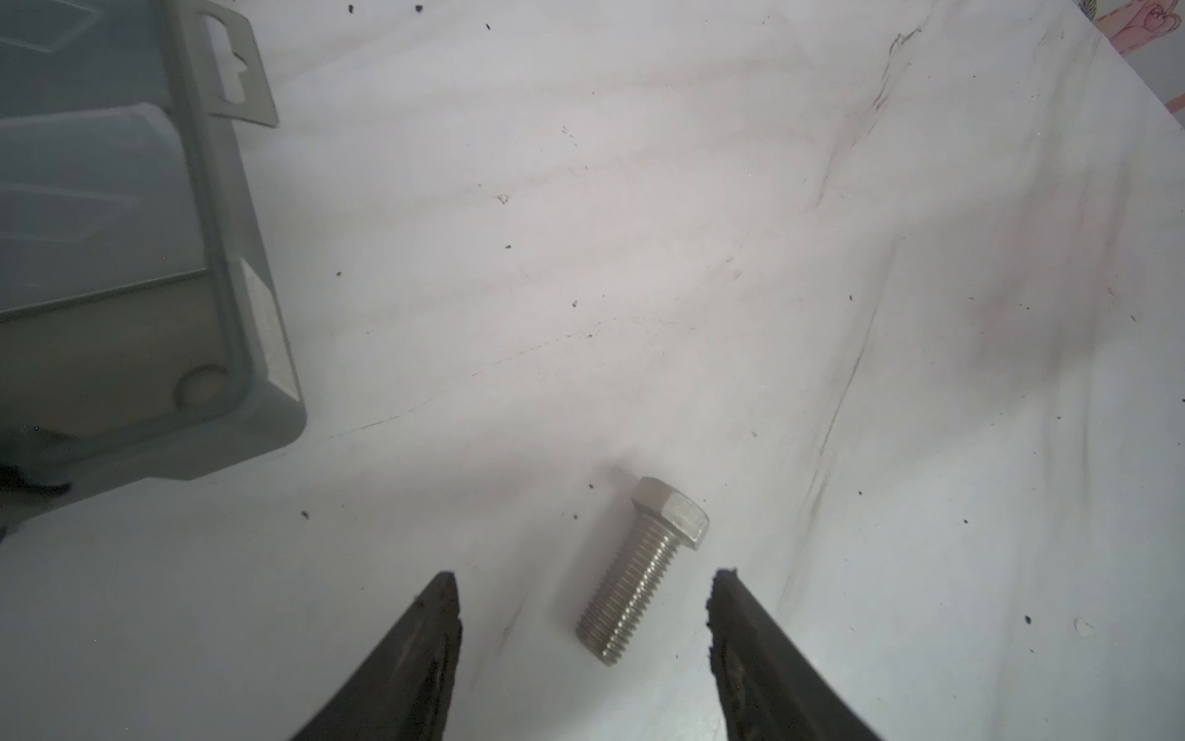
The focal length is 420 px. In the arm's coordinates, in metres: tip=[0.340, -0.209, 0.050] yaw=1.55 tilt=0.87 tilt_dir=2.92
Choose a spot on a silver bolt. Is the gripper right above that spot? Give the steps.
Silver bolt: pixel (673, 520)
Where the gripper would land: (551, 583)
Gap right in the image ≈ 0.033 m
Gap up in the image ≈ 0.017 m
Image right, in the arm's axes = (cos(yaw), sin(yaw)) = (cos(1.55), sin(1.55)) = (0.021, 1.000)
Image up, in the arm's axes = (-sin(yaw), cos(yaw)) = (-1.000, 0.021)
Move = gap right · image right + gap up · image up = 0.033 · (0.021, 1.000) + 0.017 · (-1.000, 0.021) = (-0.016, 0.033) m
Goal = tip + move = (0.340, -0.209) + (-0.016, 0.033) = (0.324, -0.176) m
Length of the move = √((-0.016)² + 0.033²) = 0.037 m
Lined up (within 0.02 m)? 0.037 ≥ 0.02, so no
